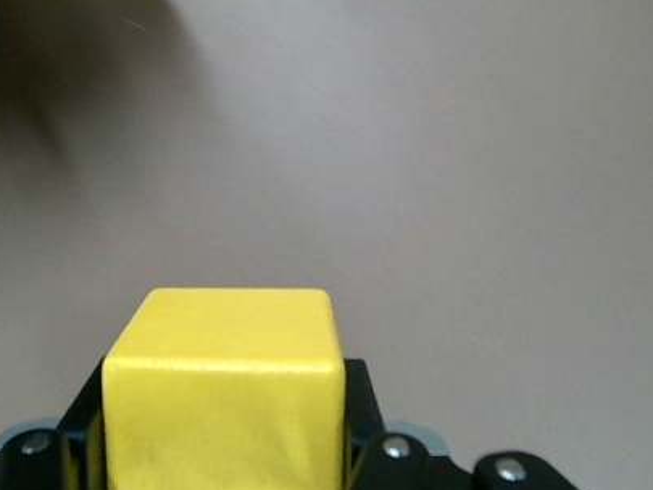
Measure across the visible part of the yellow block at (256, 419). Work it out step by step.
Physical size ≈ 4.8 cm
Opposite edges: (105, 419), (342, 419)
Apparent size = 342 - 105 = 237 px
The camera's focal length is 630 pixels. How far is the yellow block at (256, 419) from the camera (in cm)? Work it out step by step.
Distance from the camera = focal length * physical size / apparent size = 630 * 4.8 / 237 = 12.8 cm
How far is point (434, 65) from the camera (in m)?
0.34
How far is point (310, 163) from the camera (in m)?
0.34
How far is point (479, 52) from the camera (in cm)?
33.9
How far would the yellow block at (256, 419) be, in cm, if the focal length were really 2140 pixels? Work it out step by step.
Distance from the camera = focal length * physical size / apparent size = 2140 * 4.8 / 237 = 43.3 cm
